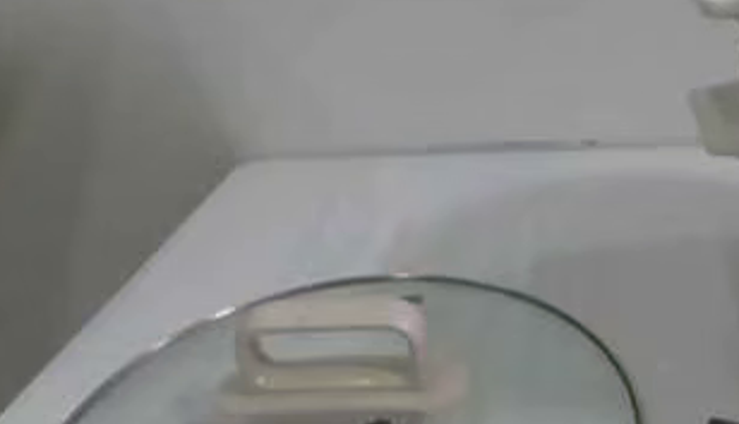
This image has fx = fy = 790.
(1) Let me know the depth of the spot at pixel (x=207, y=293).
Solution: 21.3 inches
(2) Is the cover near (x=337, y=384) less than 7 inches out from the lens?
Solution: no
(3) What's the range from the camera to the spot at pixel (x=97, y=168)?
Solution: 31.8 inches
(4) Distance of the spot at pixel (x=605, y=209) from the lens?
Solution: 22.6 inches
(5) In this picture, how far from the camera is the spot at pixel (x=692, y=149)?
Solution: 25.8 inches
(6) Of the spot at pixel (x=416, y=291) and the spot at pixel (x=274, y=25), which sits deeper in the scene?
Solution: the spot at pixel (x=274, y=25)
(7) Find the real distance, not the image one, between the spot at pixel (x=416, y=291) and the cover near (x=337, y=384).
Solution: 5.4 inches
(8) In this photo, does the spot at pixel (x=272, y=104) lie less than 10 inches from the point the shot was taken from?
Solution: no
